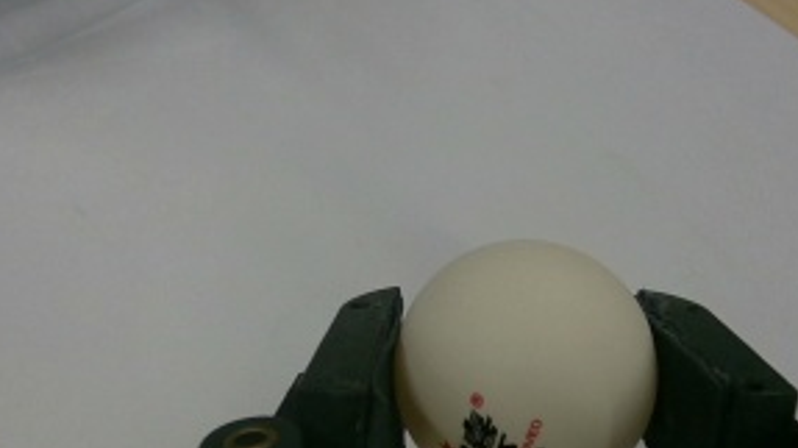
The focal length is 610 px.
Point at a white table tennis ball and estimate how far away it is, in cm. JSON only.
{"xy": [524, 352], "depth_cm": 7.3}
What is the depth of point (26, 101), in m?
0.211
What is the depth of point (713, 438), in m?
0.072
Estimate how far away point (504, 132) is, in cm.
23.5
